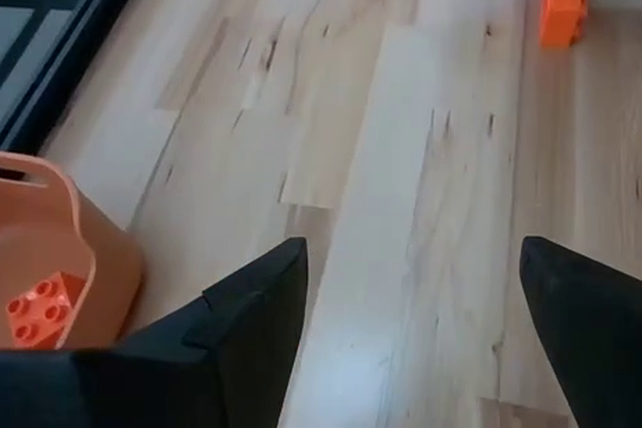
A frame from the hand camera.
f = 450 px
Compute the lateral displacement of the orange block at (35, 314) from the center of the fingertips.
Looks like 192 mm to the left.
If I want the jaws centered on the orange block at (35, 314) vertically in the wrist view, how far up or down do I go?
Shift 95 mm down to line up.
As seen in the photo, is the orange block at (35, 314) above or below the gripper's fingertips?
In the photo, the orange block at (35, 314) is below the gripper's fingertips.
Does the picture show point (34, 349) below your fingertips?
Yes.
